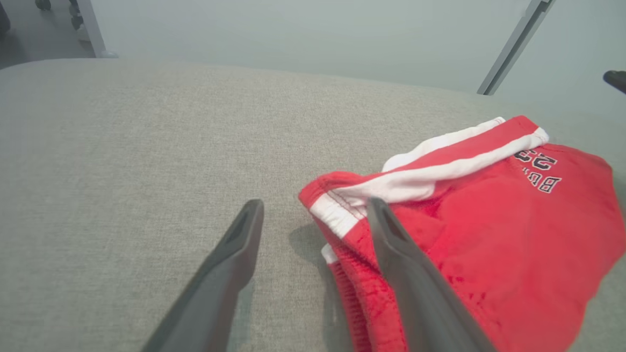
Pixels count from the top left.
[request] Camera-to-garment at column 491, row 235 range? Tell me briefly.
[reply] I'd say 6.2 in.
[request] How distant is the garment at column 491, row 235 from point column 323, row 304? Tell me briefly.
[reply] I'd say 4.4 in.
[request] So is point column 213, row 140 further from the camera than 20 in, would you say? Yes or no?
[reply] No
